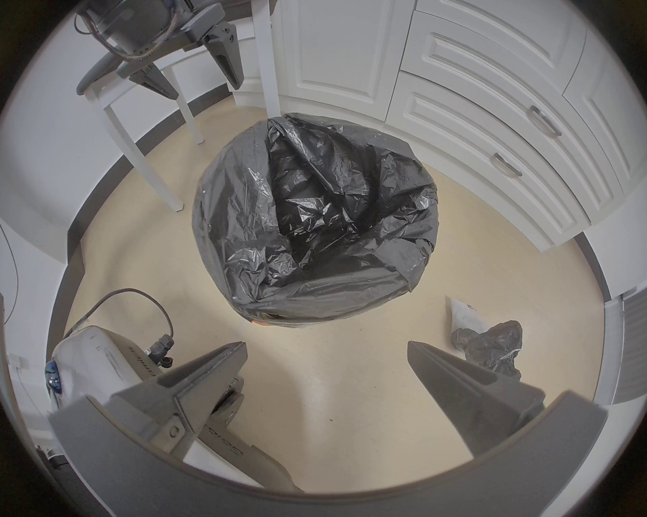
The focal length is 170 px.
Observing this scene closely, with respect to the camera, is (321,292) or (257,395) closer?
(321,292)

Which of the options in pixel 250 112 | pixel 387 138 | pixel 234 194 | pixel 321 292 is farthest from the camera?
pixel 250 112

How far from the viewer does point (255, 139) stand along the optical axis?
14.4 centimetres

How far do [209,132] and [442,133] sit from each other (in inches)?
35.54

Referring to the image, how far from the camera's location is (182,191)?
17.80 inches

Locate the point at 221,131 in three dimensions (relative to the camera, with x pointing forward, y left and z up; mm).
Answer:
(578, 436, 544)

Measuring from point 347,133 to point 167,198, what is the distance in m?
0.500

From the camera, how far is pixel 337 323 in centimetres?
32.8

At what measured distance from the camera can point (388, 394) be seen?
0.275m

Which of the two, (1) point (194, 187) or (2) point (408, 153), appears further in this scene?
(1) point (194, 187)

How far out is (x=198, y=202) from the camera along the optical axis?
0.118 meters

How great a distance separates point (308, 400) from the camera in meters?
0.270

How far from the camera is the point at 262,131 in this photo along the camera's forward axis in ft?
0.503

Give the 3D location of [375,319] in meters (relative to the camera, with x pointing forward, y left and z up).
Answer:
(0.332, -0.103, -0.121)

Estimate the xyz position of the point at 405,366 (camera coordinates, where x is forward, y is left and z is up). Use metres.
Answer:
(0.296, -0.163, -0.214)

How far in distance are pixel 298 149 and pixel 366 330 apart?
32.1 cm

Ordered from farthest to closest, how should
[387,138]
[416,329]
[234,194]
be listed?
[416,329], [387,138], [234,194]

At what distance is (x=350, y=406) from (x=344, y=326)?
6.22 inches

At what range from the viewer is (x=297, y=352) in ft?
0.999

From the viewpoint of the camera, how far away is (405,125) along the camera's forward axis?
17.21 inches

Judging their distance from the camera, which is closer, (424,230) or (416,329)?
(424,230)

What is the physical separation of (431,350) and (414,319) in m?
0.304

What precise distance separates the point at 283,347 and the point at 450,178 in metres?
0.715
